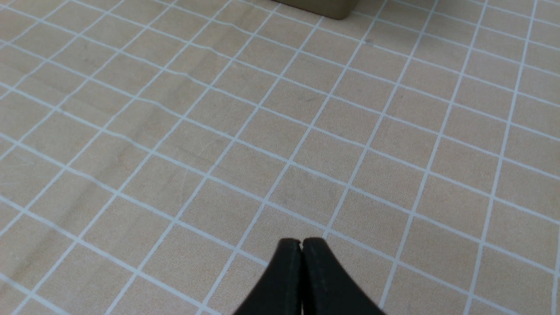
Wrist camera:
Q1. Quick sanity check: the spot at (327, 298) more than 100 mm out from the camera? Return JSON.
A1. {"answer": false}

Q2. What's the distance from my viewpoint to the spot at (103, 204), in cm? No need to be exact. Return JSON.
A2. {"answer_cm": 27}

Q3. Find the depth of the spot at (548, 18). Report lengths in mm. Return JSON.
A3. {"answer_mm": 409}

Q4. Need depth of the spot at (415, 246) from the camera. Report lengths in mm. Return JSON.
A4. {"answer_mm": 264}

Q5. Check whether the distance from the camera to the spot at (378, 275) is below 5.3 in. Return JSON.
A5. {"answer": false}

